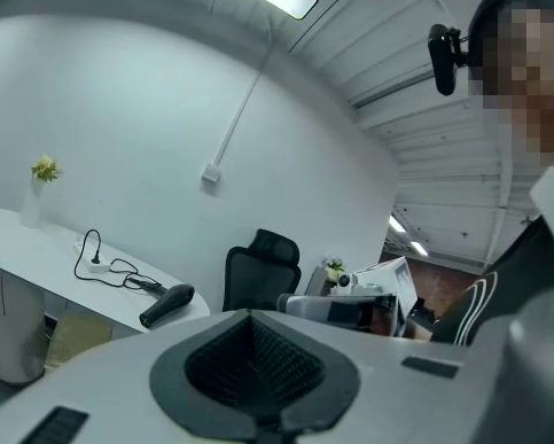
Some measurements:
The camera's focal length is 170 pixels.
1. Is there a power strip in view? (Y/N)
Y
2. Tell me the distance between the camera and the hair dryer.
44.0cm
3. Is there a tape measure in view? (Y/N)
N
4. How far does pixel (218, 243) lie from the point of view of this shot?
100.1cm
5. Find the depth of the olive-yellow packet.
No olive-yellow packet in view
